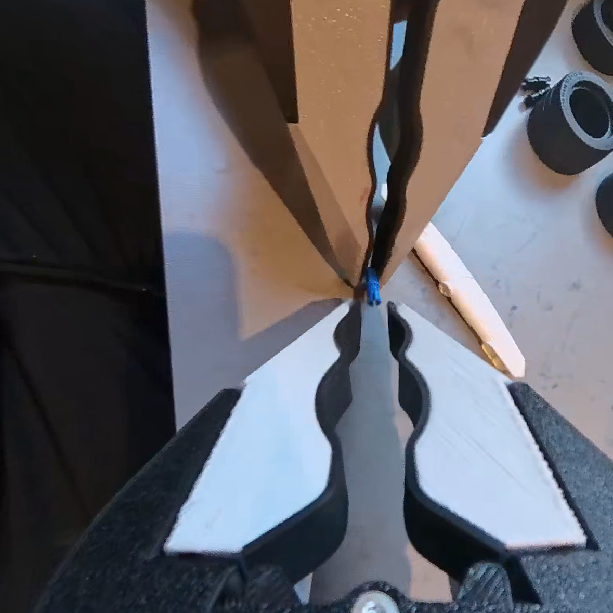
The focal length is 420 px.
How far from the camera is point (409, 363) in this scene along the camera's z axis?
0.10m

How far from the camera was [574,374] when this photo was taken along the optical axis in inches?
7.01

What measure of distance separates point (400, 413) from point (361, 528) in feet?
0.15

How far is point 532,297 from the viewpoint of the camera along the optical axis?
18.4 centimetres

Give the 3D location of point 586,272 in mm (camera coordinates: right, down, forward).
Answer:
(144, -16, 194)

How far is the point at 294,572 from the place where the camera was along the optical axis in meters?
0.07

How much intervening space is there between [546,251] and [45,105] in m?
0.28

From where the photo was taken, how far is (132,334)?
10.01 inches

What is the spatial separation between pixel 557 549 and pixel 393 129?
153 mm

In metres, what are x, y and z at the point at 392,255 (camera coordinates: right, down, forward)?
(0.032, -0.017, 0.150)

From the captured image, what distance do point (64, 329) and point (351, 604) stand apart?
22.9 centimetres

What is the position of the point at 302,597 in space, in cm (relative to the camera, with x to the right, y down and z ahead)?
(0.0, 9.5, 12.8)

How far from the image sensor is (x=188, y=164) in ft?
0.56

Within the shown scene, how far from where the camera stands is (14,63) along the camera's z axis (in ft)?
0.89

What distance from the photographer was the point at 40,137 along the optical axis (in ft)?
0.88

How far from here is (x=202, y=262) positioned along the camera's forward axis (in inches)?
6.35
